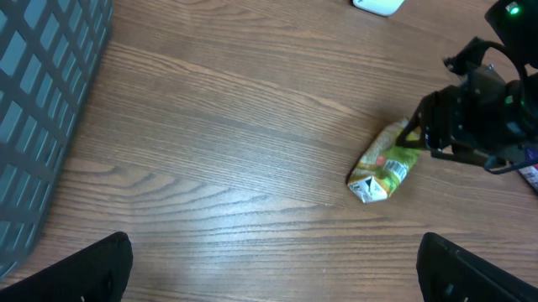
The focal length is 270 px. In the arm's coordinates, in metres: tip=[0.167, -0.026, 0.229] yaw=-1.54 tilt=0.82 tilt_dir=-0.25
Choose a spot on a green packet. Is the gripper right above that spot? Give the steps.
Green packet: pixel (387, 160)
Going straight down, the gripper lands at: (208, 242)
Gap right in the picture ~ 0.227 m
Gap up in the picture ~ 0.109 m
Picture right, in the arm's axes = (cos(yaw), sin(yaw)) = (cos(-1.54), sin(-1.54)) = (0.031, -1.000)
Picture up, in the arm's axes = (-sin(yaw), cos(yaw)) = (1.000, 0.031)
Move = gap right * picture right + gap up * picture up = 0.227 * (0.031, -1.000) + 0.109 * (1.000, 0.031) = (0.116, -0.224) m
Goal = tip + move = (0.167, -0.026) + (0.116, -0.224) = (0.283, -0.250) m
Distance to move = sqrt(0.116**2 + (-0.224)**2) = 0.252 m
Lined up (within 0.02 m)? 0.252 >= 0.02, so no
